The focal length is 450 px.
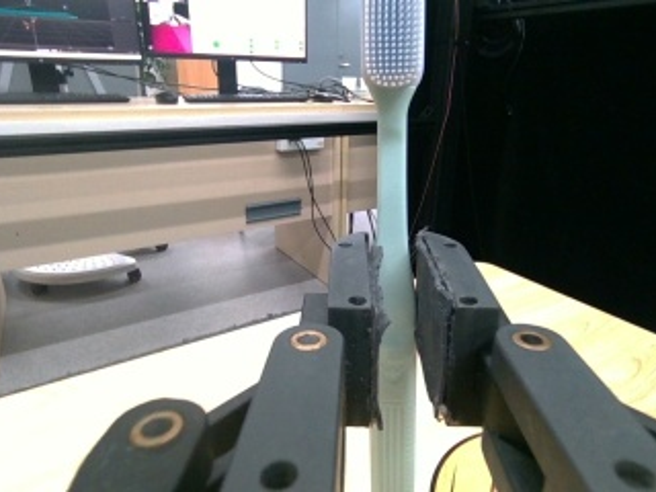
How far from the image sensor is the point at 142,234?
1479 mm

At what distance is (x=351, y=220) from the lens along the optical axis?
6.162 ft

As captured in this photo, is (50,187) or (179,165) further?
(179,165)

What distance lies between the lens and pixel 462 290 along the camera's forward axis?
81mm

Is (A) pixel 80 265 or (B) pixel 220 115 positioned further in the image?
(A) pixel 80 265

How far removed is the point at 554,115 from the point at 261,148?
0.942 metres

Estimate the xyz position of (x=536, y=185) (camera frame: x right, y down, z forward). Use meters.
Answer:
(0.642, -0.186, 1.337)

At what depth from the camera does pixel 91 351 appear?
155.2 cm

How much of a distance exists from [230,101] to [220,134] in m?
0.524

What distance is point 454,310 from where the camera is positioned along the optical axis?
0.250 ft

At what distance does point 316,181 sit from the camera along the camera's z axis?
1.723m

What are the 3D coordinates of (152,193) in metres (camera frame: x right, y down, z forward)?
(-0.559, -0.167, 1.451)

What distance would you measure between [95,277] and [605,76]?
6.492 feet

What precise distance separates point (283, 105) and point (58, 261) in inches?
35.33

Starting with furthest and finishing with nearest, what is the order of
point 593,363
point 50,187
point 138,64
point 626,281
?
point 138,64, point 50,187, point 626,281, point 593,363

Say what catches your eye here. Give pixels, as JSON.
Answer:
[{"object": "upright toothbrush", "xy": [392, 206]}]

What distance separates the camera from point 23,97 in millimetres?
1507

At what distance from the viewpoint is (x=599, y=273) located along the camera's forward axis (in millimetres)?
1191
